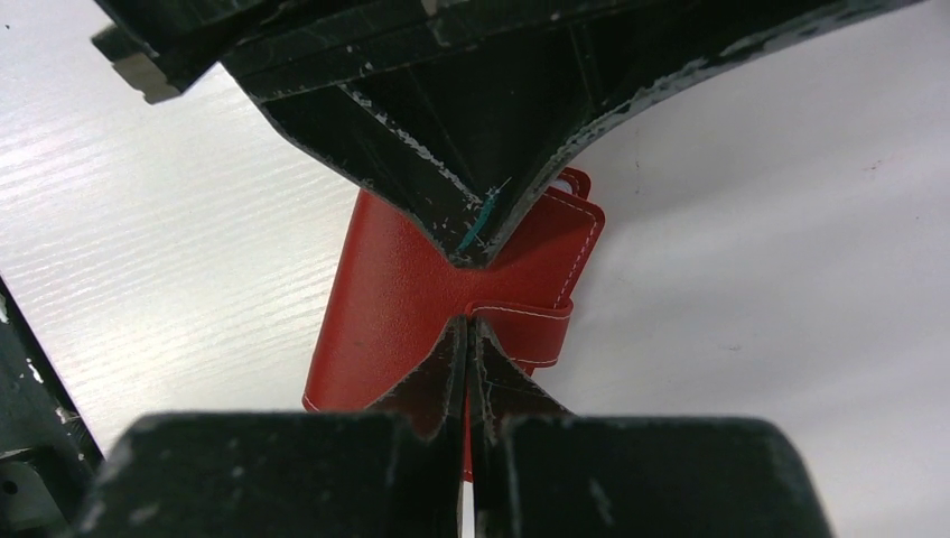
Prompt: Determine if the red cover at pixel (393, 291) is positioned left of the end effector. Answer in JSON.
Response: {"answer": true}

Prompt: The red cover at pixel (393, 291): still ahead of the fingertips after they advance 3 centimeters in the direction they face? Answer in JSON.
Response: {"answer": false}

